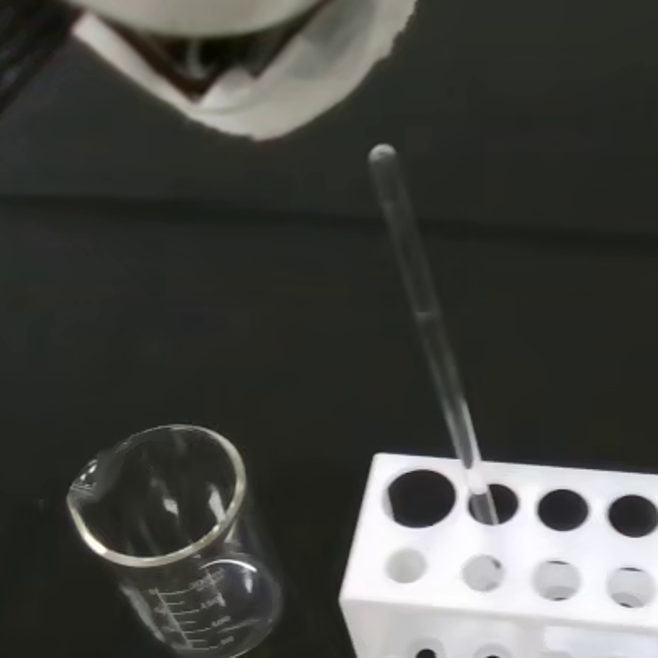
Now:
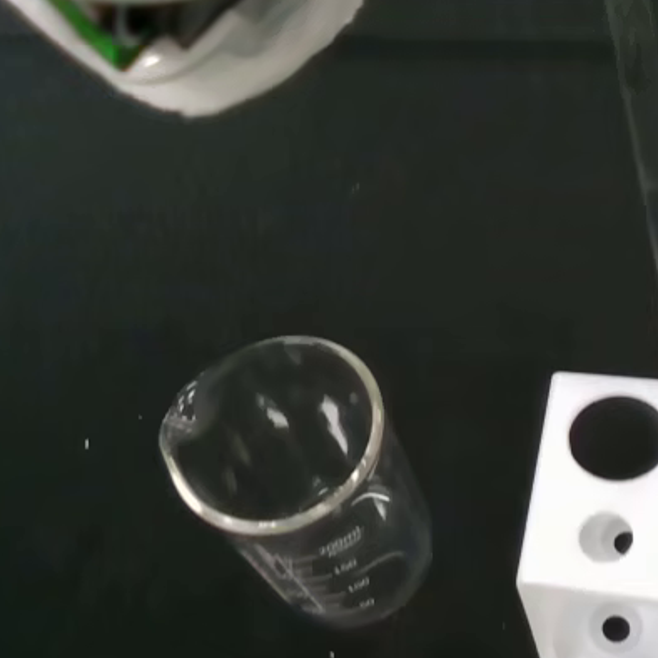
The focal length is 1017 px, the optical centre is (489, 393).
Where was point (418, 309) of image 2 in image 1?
[282, 416]
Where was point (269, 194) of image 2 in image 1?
[161, 323]
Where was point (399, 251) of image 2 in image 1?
[269, 370]
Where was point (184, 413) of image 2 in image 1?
[86, 481]
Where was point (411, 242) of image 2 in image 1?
[279, 363]
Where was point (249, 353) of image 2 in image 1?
[144, 435]
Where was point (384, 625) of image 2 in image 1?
out of view
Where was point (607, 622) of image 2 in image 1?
[419, 653]
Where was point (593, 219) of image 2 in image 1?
[425, 349]
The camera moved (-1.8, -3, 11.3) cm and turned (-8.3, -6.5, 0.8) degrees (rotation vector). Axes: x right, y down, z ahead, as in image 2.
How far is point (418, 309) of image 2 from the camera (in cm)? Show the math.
Same point in image 1: (282, 416)
Lens distortion: small
Without the rotation = (282, 416) rotated by (8.3, 6.5, -0.8) degrees = (398, 271)
Disparity in y = 271 - 309 = -38 px
Pixels from centre = 271 - 393 = -122 px
Depth = (focal length × move down - pixels from centre × move ahead) / disparity = (1017 × (-3) - (-122) × 11.3) / (-38) = (-3051 - (-1378.6)) / (-38) = -1672.4 / (-38) = 44.0 cm
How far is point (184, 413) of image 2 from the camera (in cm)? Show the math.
Same point in image 1: (86, 481)
Lens distortion: small
Without the rotation = (86, 481) rotated by (8.3, 6.5, -0.8) degrees = (215, 337)
Disparity in y = 337 - 413 = -76 px
Pixels from centre = 337 - 393 = -56 px
Depth = (focal length × move down - pixels from centre × move ahead) / disparity = (1017 × (-3) - (-56) × 11.3) / (-76) = (-3051 - (-632.8)) / (-76) = -2418.2 / (-76) = 31.8 cm
